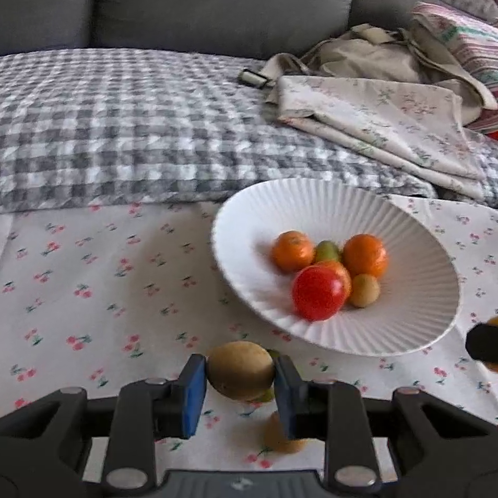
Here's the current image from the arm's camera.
Operator: Which side of the brown kiwi, right or left in the camera view, faces away from the red tomato at [318, 293]?
[1] right [2] left
Robot: [2] left
Operator: If a sideways scanning beam hits the brown kiwi after the red tomato at [318, 293], is it travelling toward the left or right?
[1] left [2] right
Robot: [1] left
Operator: Scrolling through this picture from its lower end, which of the brown kiwi or the red tomato at [318, 293] do you come across first?
[1] the brown kiwi [2] the red tomato
Robot: [1] the brown kiwi
Operator: Would the part of the white ribbed bowl at [413, 246] be in the half of this photo touching the neighbouring image if the neighbour went on the left?
[1] yes [2] no
Robot: [2] no
Operator: In pixel coordinates where y counts downward from the top row, which of the brown kiwi or the red tomato at [318, 293] has the larger y value?
[1] the brown kiwi [2] the red tomato
Robot: [1] the brown kiwi
